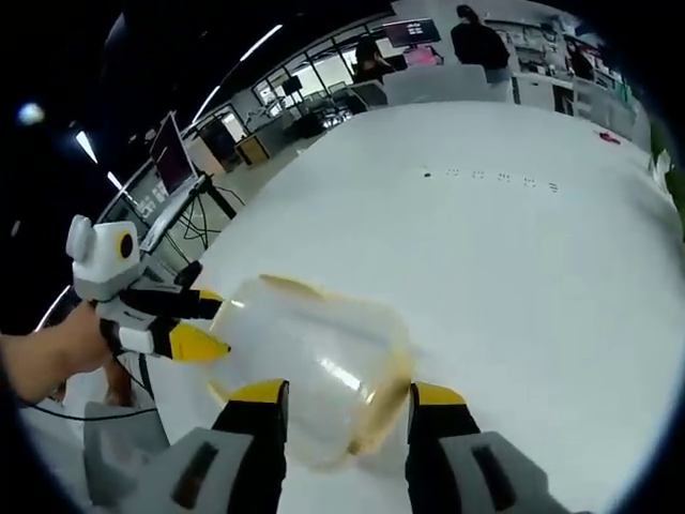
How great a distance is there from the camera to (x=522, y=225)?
0.645ft

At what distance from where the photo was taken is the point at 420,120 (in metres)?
0.51

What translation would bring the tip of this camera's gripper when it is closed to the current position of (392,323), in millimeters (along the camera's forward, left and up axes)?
(74, -33, 9)

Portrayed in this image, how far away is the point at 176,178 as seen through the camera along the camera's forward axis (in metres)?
0.52

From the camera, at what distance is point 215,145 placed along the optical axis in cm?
372.4

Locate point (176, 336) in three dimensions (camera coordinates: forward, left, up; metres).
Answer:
(0.133, 0.129, -0.048)

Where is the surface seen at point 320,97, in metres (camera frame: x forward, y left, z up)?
(3.479, 0.468, 3.517)

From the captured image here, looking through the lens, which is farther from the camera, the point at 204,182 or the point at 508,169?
the point at 204,182

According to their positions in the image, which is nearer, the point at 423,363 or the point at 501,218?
the point at 423,363

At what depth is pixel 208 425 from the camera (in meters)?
0.20

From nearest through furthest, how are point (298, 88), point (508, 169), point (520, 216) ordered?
point (520, 216) → point (508, 169) → point (298, 88)

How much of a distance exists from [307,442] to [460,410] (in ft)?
0.45

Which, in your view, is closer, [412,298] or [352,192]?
[412,298]

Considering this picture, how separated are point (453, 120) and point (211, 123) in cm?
520.9

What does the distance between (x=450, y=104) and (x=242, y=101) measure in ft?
18.05

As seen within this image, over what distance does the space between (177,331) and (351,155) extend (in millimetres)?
512

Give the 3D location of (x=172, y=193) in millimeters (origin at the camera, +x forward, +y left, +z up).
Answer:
(590, 605, 286)

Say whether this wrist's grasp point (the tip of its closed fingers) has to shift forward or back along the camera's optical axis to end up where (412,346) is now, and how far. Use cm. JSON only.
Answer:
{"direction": "forward", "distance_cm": 5.3}

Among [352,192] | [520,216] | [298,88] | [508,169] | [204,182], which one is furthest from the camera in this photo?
[298,88]

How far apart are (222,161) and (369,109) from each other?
3.98 metres

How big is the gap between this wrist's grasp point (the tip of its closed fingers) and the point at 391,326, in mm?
79

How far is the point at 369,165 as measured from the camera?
0.42 meters

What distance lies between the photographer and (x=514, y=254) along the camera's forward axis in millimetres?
184

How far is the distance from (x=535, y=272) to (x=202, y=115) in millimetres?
5959

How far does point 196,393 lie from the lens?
243 mm

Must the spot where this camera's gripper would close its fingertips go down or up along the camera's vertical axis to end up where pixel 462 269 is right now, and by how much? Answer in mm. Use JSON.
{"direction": "up", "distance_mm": 60}

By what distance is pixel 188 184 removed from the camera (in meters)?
0.51
